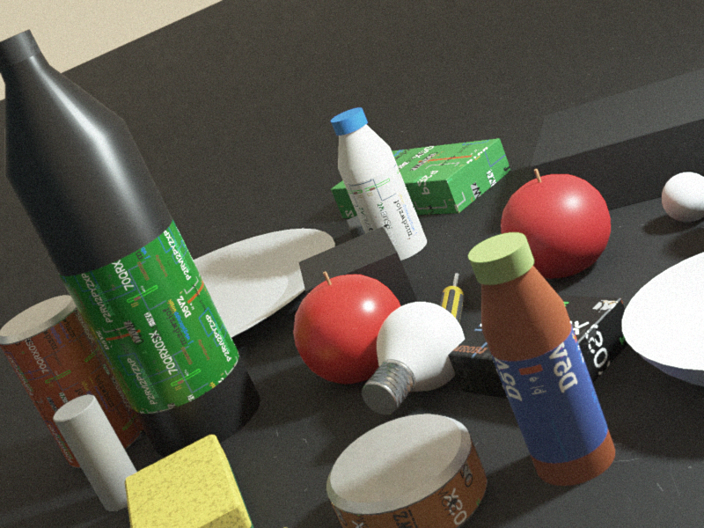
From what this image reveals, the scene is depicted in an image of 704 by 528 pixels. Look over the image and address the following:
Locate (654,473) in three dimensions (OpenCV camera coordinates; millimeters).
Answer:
(154, 106, 507)

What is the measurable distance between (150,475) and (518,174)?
0.50m

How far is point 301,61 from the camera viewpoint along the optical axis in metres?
2.22

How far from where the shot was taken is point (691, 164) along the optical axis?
2.592 ft

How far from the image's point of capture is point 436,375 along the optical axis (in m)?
0.64

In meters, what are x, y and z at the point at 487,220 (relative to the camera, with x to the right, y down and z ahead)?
(0.124, -0.040, 0.911)

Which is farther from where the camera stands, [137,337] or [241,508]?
[137,337]

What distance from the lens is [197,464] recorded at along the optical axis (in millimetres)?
647

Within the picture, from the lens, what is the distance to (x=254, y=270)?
1024 millimetres

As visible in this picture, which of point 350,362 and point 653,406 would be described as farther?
point 350,362

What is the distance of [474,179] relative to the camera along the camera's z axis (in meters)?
0.97

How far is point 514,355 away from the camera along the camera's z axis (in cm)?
49.7

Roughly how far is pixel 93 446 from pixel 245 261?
40.0 centimetres

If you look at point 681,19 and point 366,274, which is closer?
point 366,274

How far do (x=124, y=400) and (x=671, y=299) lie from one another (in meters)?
0.41

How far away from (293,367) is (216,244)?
1.386 ft

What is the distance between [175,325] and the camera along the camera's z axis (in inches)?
27.19
